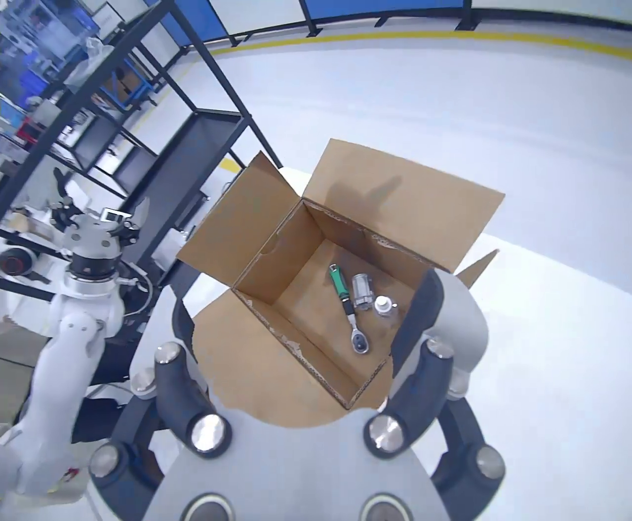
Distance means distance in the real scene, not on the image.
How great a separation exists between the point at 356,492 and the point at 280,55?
3240 mm

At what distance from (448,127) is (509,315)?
132.3 cm

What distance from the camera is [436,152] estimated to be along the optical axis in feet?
4.087

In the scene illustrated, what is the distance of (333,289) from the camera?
548 mm

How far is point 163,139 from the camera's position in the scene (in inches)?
107.37

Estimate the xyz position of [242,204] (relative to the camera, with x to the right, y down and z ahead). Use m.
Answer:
(-0.111, -0.110, 0.422)

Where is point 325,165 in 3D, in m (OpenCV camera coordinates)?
(0.040, -0.195, 0.450)

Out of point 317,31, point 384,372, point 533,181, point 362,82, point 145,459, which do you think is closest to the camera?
point 145,459

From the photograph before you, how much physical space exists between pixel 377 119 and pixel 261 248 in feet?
4.921

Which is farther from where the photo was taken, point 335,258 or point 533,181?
point 533,181

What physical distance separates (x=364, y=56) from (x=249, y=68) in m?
1.412

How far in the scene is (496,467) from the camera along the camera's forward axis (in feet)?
0.207

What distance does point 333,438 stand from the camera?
0.061 metres

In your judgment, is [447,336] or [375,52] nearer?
[447,336]

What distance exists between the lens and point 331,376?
381 mm

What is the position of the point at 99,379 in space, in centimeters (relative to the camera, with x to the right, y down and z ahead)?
(-74.4, 40.1, 86.4)

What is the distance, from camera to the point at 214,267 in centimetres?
44.0

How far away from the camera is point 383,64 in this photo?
1671mm

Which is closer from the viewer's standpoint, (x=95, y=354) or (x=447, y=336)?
(x=447, y=336)

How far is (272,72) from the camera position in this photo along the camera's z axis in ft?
7.436

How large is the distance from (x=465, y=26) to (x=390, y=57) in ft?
1.883

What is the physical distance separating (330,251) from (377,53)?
2095 millimetres

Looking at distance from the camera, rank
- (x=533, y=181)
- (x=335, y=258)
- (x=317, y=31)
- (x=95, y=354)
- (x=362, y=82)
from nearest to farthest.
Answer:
1. (x=95, y=354)
2. (x=335, y=258)
3. (x=533, y=181)
4. (x=362, y=82)
5. (x=317, y=31)
